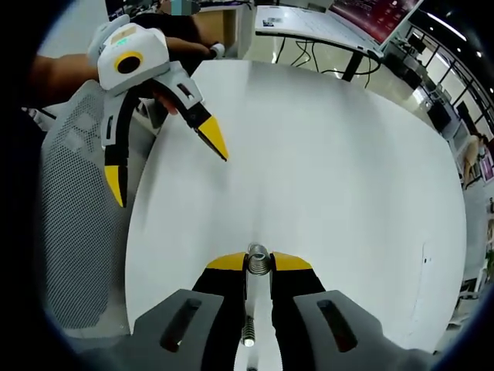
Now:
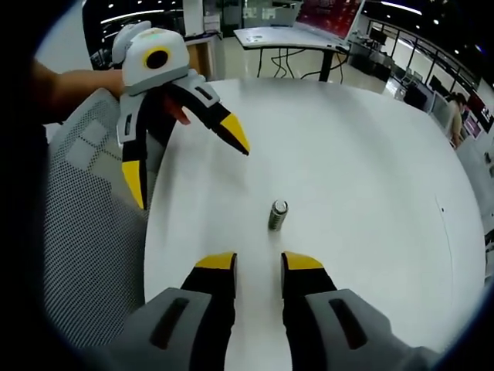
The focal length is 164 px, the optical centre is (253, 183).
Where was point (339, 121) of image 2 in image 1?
[348, 134]
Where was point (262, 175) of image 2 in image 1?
[243, 187]
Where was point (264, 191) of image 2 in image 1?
[241, 205]
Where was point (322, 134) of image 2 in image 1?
[324, 148]
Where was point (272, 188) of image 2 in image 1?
[249, 203]
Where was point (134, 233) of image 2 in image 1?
[121, 218]
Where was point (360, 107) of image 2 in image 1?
[378, 121]
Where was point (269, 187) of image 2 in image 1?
[247, 202]
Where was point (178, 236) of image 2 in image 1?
[156, 233]
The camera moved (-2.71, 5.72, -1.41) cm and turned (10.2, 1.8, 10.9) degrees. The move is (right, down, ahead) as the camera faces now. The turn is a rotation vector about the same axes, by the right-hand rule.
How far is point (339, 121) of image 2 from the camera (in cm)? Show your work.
Match in image 1: (348, 134)
Lens distortion: too large to triangulate
Depth by eye ~ 30.5 cm
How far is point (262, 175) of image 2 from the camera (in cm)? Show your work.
Match in image 1: (243, 187)
Lens distortion: small
Without the rotation = (243, 187) rotated by (-10.2, -1.8, -10.9) degrees = (241, 219)
Disparity in y = 219 - 175 = 44 px
Pixels from centre = 219 - 183 = 36 px
Depth = (focal length * move down - pixels from centre * move ahead) / disparity = (164 * 5.72 - 36 * (-1.41)) / 44 = (938.08 - (-50.76)) / 44 = 988.84 / 44 = 22.5 cm
